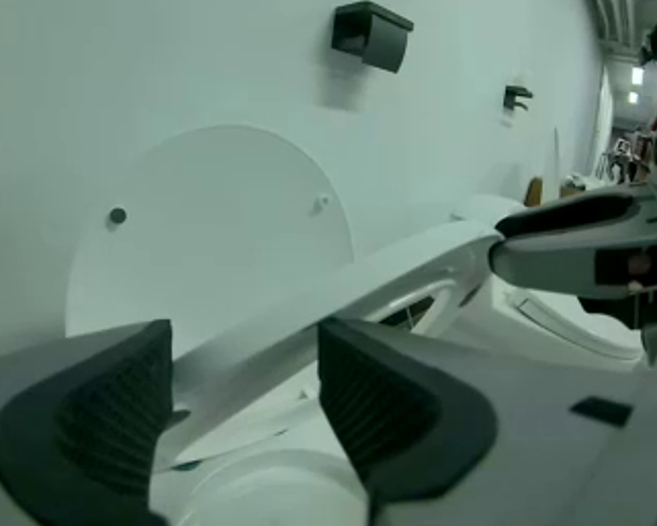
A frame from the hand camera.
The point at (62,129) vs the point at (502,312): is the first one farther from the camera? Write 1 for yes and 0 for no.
0

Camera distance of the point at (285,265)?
about 39.1 cm

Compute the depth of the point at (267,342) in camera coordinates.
about 10.0 cm

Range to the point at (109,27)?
about 30.7 cm

